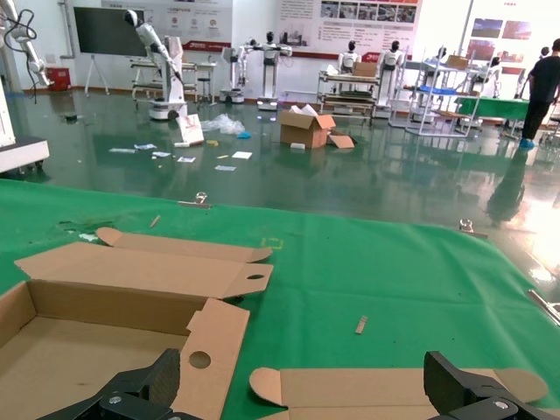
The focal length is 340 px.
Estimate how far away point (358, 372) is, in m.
0.378
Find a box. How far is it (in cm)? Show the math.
Position in the image: (308, 130)
Edge pixels: (281, 128), (327, 132)
Size in pixels = √((327 − 281)² + (132 − 128)²) = 46 px
Physical size ≈ 55.7 cm
Distance from the camera = focal length × physical size ÷ size in pixels = 340 × 55.7 ÷ 46 = 411.7 cm
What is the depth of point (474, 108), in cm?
457.6
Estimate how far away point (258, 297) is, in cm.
48.7
